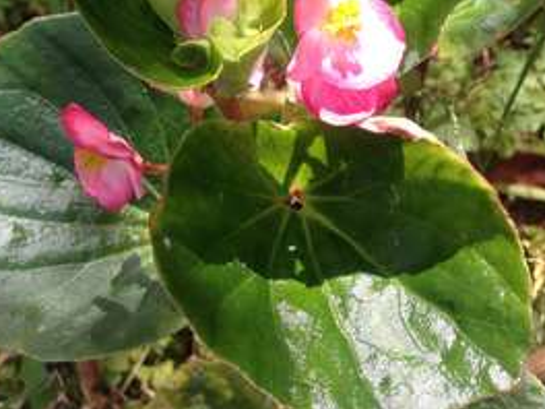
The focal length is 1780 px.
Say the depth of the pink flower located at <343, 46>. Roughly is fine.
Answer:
approximately 28 centimetres
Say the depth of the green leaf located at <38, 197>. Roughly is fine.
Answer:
approximately 32 centimetres
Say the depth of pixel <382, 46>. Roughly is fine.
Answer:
approximately 28 centimetres
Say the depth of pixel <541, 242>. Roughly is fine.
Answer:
approximately 43 centimetres
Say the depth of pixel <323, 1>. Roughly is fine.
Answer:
approximately 28 centimetres
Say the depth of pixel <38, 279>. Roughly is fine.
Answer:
approximately 31 centimetres
